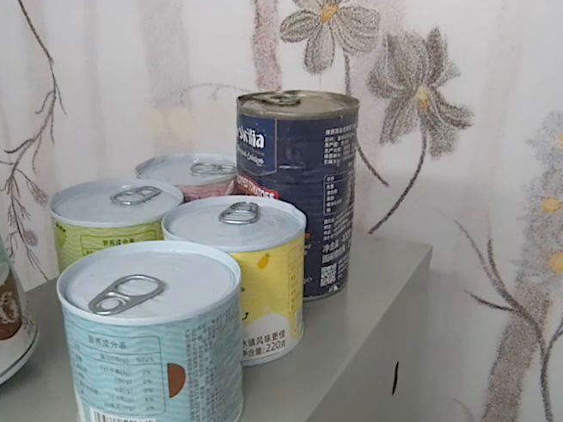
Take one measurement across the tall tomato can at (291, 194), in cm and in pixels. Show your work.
Physical span ≈ 7.0 cm
Opposite edges: (237, 193), (354, 196)
Span in the image = √((354 − 237)² + (196 − 193)²) = 117 px
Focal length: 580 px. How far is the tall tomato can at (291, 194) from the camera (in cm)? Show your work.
Distance from the camera = focal length × physical span / span in the image = 580 × 7.0 / 117 = 34.7 cm
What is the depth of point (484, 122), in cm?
50.4
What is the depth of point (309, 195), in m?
0.332
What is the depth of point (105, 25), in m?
0.622
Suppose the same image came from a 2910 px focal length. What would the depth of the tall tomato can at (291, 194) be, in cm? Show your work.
Distance from the camera = focal length × physical span / span in the image = 2910 × 7.0 / 117 = 174.1 cm
